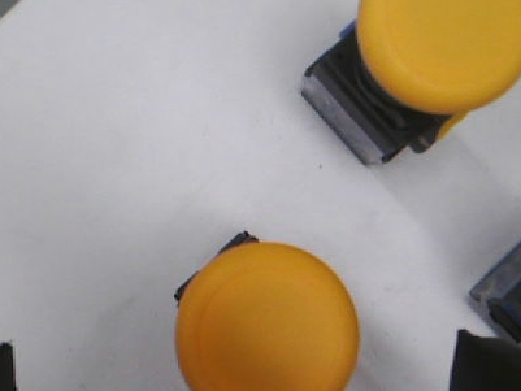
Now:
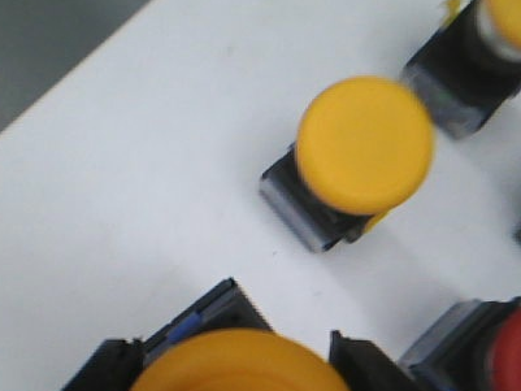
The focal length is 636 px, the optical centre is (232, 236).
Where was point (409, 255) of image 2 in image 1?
[482, 167]
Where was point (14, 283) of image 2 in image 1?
[20, 204]
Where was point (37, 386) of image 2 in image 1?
[51, 319]
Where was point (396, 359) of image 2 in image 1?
[468, 289]
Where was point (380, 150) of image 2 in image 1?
[470, 27]
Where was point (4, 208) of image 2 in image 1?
[4, 116]
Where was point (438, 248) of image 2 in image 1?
[518, 159]
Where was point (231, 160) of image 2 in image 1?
[269, 55]
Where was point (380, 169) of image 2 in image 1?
[469, 53]
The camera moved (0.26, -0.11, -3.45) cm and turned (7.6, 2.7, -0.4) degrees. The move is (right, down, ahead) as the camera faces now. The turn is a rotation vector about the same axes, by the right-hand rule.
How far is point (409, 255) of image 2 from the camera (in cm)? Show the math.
Same point in image 1: (482, 167)
Lens distortion: small
With the camera's turn undone = (482, 167) rotated by (-7.6, -2.7, 0.4) degrees = (447, 254)
Shift in x = 447 - 409 = 38 px
Pixels from centre = 447 - 232 = 215 px
Depth = (focal length · move right - pixels from centre · move ahead) / shift = (636 · 0.26 - 215 · (-3.45)) / 38 = (165.36 - (-741.75)) / 38 = 907.11 / 38 = 23.9 cm
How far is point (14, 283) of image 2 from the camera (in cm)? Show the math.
Same point in image 1: (20, 204)
Lens distortion: small
With the camera's turn undone = (20, 204) rotated by (-7.6, -2.7, 0.4) degrees = (-14, 287)
Shift in x = -14 - 14 = -28 px
Pixels from centre = -14 - 232 = -246 px
Depth = (focal length · move right - pixels from centre · move ahead) / shift = (636 · 0.26 - (-246) · (-3.45)) / (-28) = (165.36 - 848.7) / (-28) = -683.34 / (-28) = 24.4 cm
